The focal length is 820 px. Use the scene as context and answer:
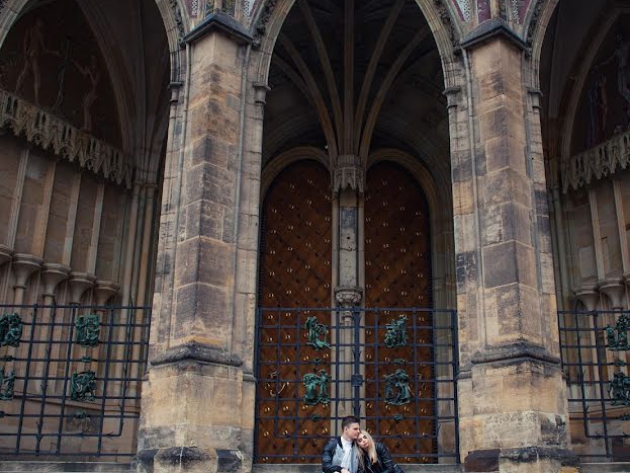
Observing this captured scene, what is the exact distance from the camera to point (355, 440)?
727 cm

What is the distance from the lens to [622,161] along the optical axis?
1227 centimetres

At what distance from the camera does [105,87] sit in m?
13.3

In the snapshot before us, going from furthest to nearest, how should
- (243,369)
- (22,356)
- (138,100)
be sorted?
(138,100) > (22,356) > (243,369)

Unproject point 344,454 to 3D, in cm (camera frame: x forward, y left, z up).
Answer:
(722, -26, -191)

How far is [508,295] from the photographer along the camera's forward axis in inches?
339

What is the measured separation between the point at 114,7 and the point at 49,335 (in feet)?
17.7

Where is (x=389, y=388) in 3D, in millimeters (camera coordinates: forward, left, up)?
(9139, -834, -1688)

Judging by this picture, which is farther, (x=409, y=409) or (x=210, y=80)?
(x=409, y=409)

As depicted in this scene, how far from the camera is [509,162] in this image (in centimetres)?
907

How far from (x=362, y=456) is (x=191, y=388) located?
1935mm

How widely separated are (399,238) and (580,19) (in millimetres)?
4840

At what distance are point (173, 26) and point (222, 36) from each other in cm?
87

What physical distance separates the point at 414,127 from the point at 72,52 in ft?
20.2

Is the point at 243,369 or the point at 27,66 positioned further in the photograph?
the point at 27,66

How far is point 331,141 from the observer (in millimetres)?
14507

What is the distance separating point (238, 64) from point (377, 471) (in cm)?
503

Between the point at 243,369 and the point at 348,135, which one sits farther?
the point at 348,135

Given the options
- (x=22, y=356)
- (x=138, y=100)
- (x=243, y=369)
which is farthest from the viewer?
(x=138, y=100)

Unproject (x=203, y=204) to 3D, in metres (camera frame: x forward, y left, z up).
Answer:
(8.90, 1.19, 0.35)

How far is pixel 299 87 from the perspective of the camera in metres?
14.8

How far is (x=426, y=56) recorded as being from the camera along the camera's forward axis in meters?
14.7

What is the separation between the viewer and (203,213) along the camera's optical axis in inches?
349
